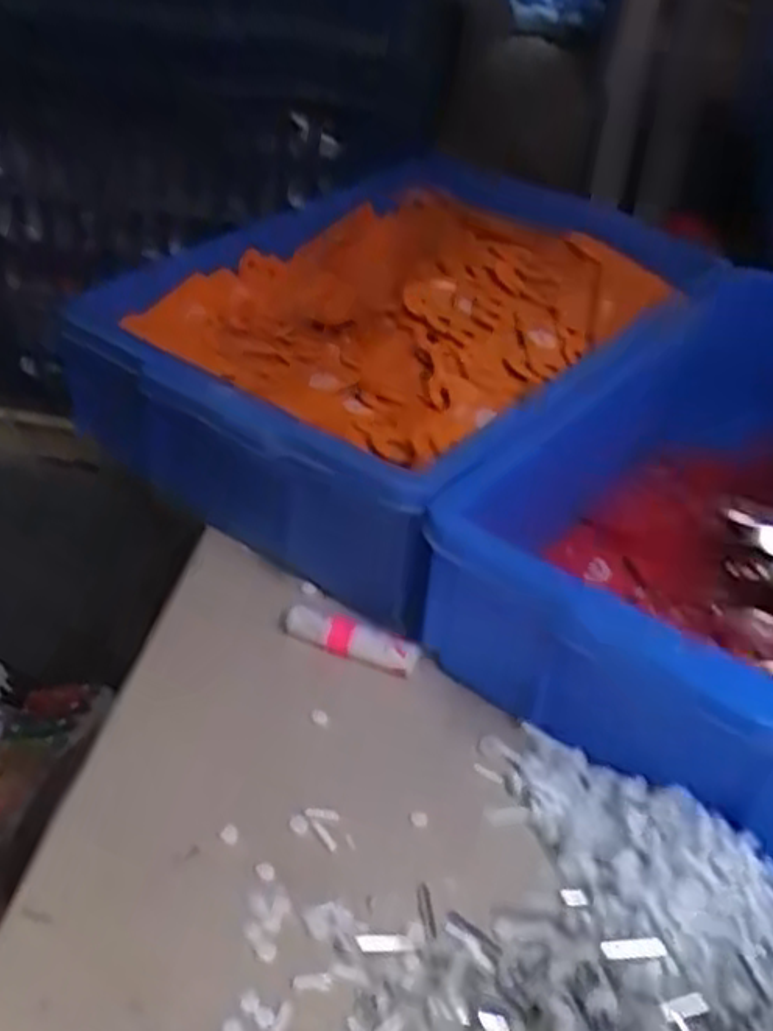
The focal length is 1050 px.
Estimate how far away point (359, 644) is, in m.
0.507
